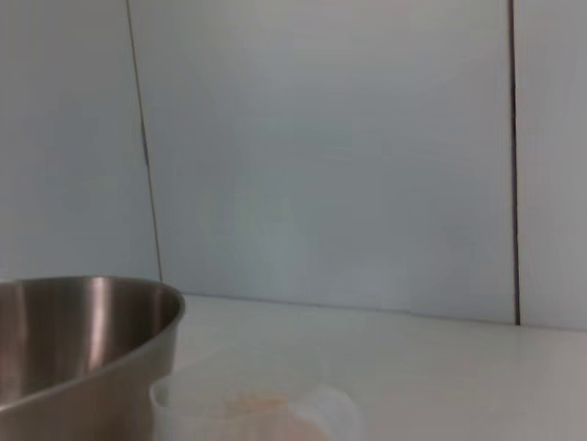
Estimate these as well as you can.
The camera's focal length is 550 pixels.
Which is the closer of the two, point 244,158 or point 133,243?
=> Point 244,158.
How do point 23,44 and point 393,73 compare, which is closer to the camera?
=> Point 393,73.
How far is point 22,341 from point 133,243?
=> 33.5 centimeters.
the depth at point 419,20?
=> 49.7 centimeters.
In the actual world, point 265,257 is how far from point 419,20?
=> 28.9 centimeters.
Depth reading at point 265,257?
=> 61.9 centimeters.
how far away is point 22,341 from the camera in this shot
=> 37.1 centimeters.
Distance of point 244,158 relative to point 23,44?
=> 35.3 centimeters.
